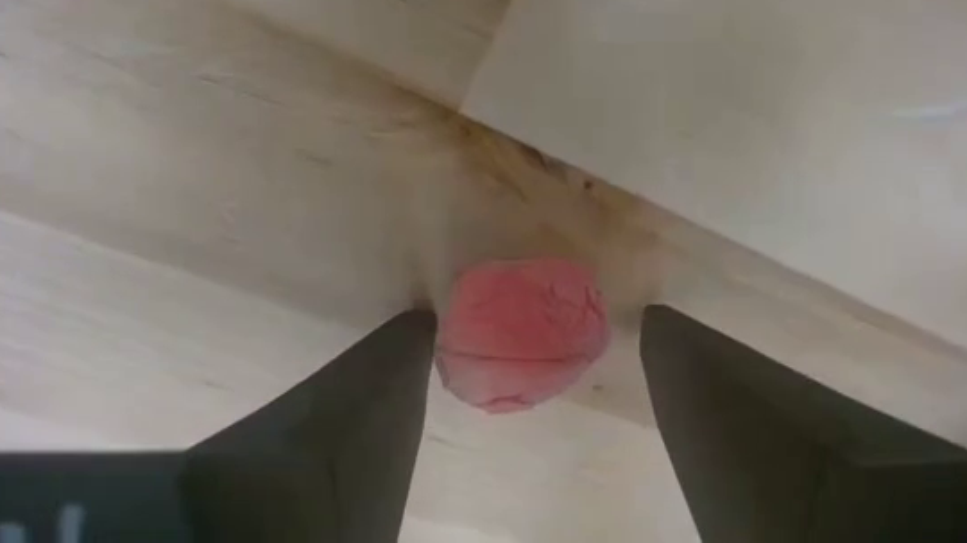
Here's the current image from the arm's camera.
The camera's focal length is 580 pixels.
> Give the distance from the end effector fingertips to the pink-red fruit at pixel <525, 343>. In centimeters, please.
Something like 1.8cm.
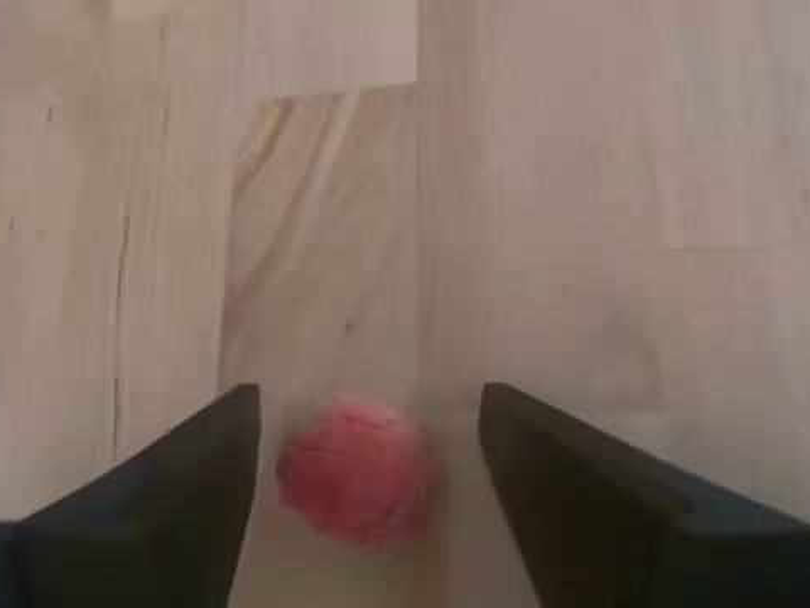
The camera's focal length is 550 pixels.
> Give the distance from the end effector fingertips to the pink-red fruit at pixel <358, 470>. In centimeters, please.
Something like 1.8cm.
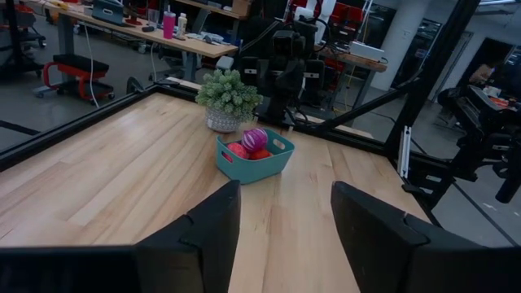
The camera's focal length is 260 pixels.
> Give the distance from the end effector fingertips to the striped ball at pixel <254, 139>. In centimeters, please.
Something like 41.1cm.
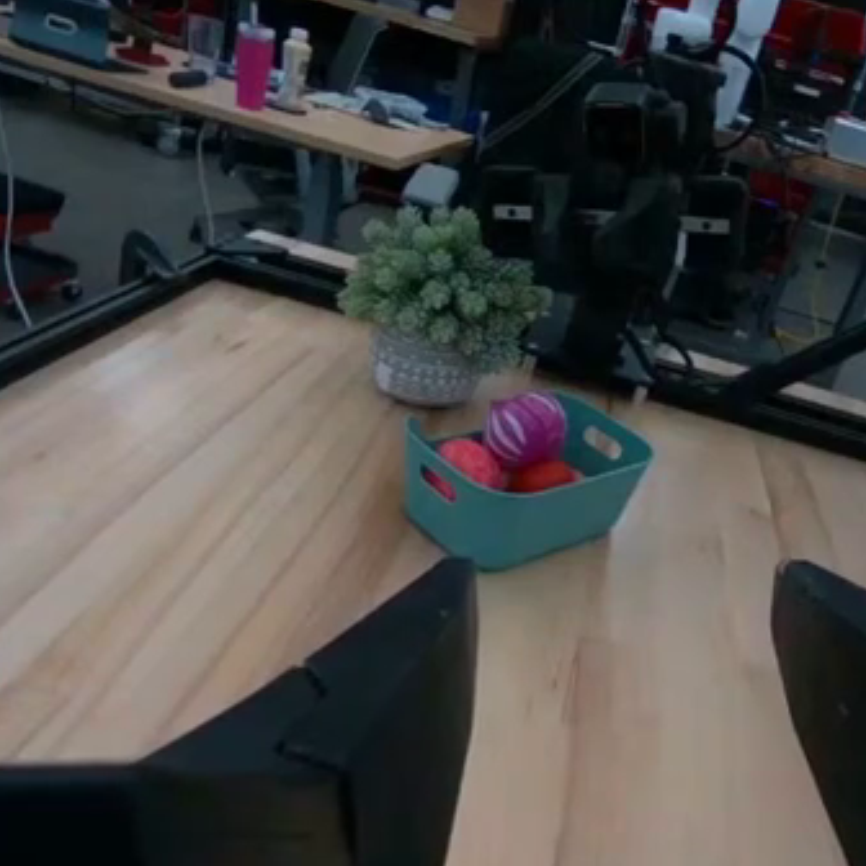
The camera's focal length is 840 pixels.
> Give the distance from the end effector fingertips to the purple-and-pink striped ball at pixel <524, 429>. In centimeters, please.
Something like 41.1cm.
